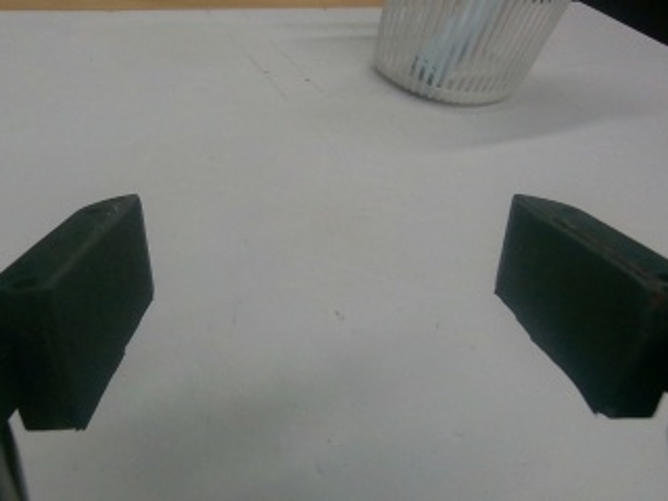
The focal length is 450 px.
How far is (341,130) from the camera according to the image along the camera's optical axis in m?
0.290

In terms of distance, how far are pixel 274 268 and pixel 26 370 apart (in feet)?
0.446

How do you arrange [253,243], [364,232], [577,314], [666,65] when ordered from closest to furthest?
[577,314], [253,243], [364,232], [666,65]

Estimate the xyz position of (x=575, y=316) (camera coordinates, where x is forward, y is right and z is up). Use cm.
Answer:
(8.6, 4.4, -1.2)

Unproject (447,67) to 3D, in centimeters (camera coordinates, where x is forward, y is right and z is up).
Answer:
(32.2, 7.9, 12.8)

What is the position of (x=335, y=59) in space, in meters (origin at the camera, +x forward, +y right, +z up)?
(0.366, 0.000, 0.154)

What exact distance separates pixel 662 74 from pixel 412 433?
1.804 ft

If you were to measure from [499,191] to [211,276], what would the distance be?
18.2cm

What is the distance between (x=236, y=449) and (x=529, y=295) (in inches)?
3.93

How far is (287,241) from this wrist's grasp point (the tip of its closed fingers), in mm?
105

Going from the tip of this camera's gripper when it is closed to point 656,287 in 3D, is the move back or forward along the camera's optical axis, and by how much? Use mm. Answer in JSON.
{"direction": "back", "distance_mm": 36}

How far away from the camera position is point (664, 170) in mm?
346

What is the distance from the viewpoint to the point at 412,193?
259mm

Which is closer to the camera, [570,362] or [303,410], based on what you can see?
[570,362]

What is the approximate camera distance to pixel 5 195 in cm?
19.3

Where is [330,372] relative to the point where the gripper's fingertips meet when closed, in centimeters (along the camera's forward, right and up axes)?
(6.1, 0.1, -5.0)

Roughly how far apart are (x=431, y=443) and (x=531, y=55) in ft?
0.981

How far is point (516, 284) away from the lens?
0.101m

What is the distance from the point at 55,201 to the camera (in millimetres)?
197

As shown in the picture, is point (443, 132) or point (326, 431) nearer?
point (326, 431)

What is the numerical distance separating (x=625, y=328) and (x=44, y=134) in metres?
0.261

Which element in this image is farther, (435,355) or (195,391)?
(435,355)

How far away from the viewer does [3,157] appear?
0.686ft

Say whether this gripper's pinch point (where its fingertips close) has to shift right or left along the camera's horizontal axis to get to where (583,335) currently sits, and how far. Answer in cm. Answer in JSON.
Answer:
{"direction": "right", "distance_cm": 4.8}

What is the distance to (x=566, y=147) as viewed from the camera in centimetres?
33.9

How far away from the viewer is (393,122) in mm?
312

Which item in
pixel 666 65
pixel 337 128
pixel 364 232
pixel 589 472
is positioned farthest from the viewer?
pixel 666 65
